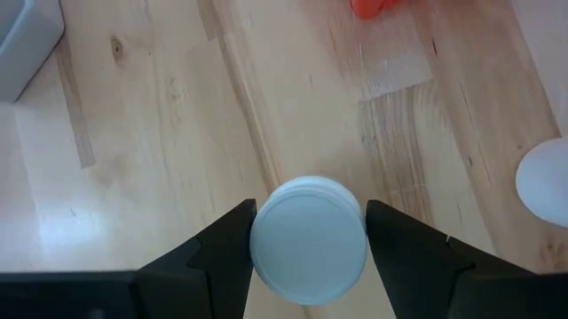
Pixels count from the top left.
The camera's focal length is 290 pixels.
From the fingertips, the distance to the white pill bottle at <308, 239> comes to 26 millimetres.
